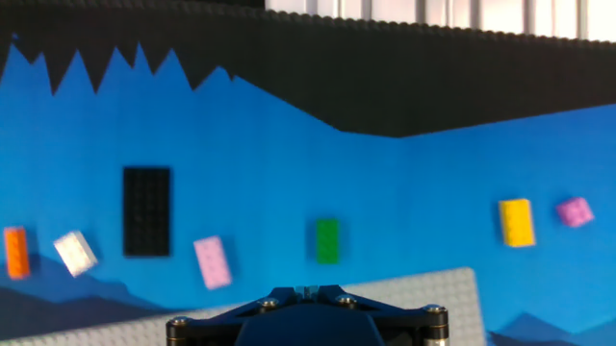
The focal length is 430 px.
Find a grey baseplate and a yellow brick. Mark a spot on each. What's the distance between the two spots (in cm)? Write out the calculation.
Grey baseplate: at (446, 288), depth ≈ 31.5 cm
Yellow brick: at (516, 215), depth ≈ 31.0 cm
Difference across the image ≈ 7.2 cm
Depth difference = 31.5 - 31.0 = 0.5 cm
Straight-line distance = sqrt(difference across the image^2 + depth difference^2) = sqrt(7.2^2 + 0.5^2) = 7.2 cm
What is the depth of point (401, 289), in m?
0.32
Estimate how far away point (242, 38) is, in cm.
31.5
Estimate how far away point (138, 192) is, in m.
0.31
